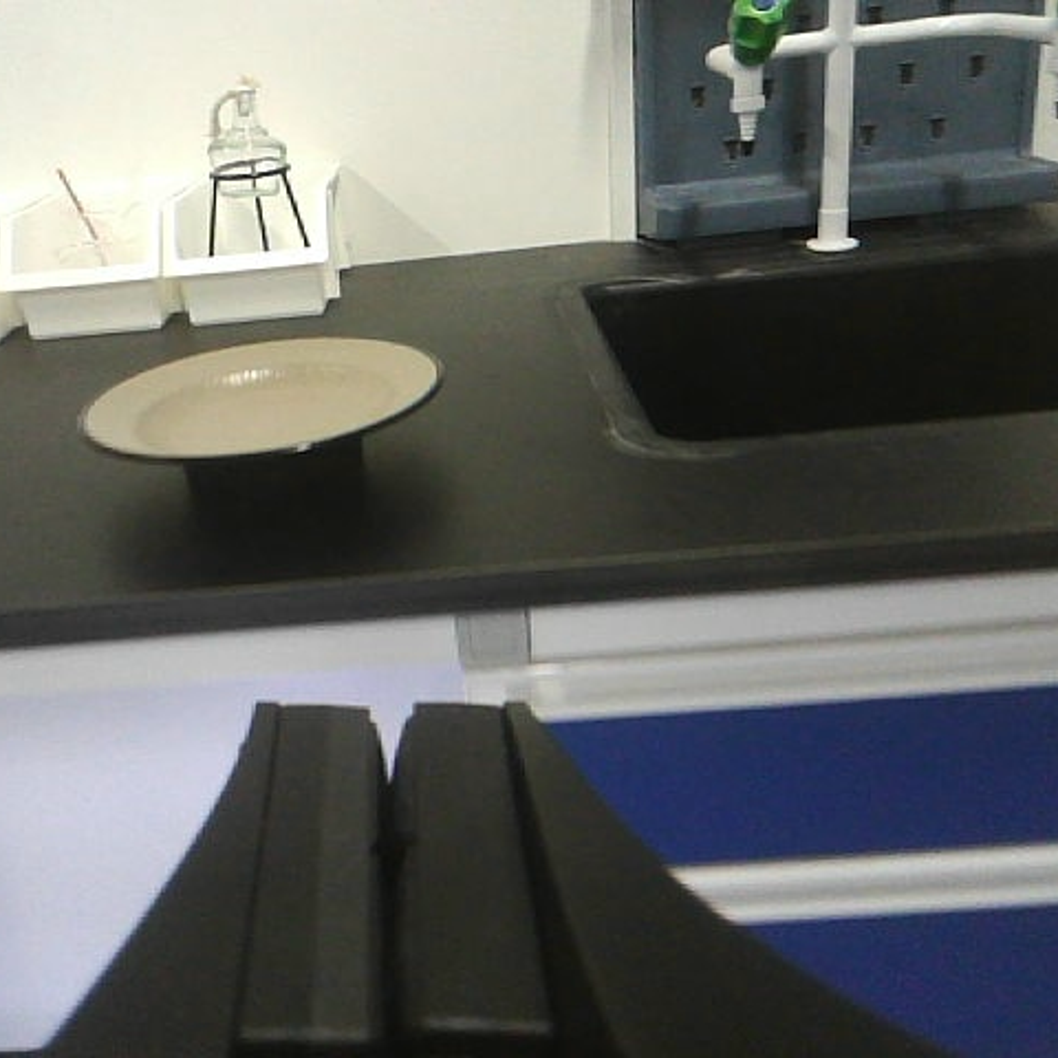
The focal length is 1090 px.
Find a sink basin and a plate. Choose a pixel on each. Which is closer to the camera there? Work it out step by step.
Sink basin: at (862, 342), depth ~ 103.1 cm
Plate: at (298, 395), depth ~ 71.1 cm
Depths: 71.1 < 103.1
Closer: plate
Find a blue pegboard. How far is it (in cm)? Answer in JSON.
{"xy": [940, 104], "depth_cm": 112.8}
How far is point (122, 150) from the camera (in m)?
1.20
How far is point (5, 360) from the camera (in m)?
1.00
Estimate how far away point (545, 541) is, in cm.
56.5
